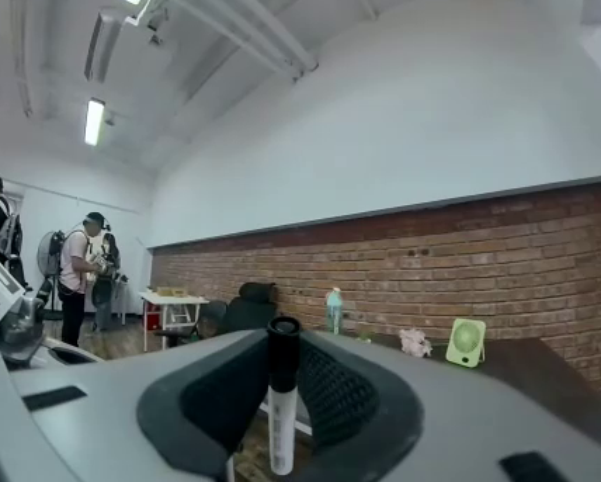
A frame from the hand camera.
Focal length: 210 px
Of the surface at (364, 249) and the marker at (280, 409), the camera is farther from the surface at (364, 249).
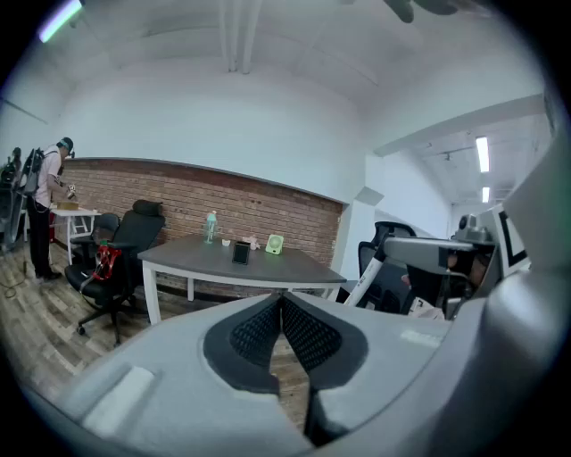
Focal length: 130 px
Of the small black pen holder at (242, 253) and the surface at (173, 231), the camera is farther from the surface at (173, 231).
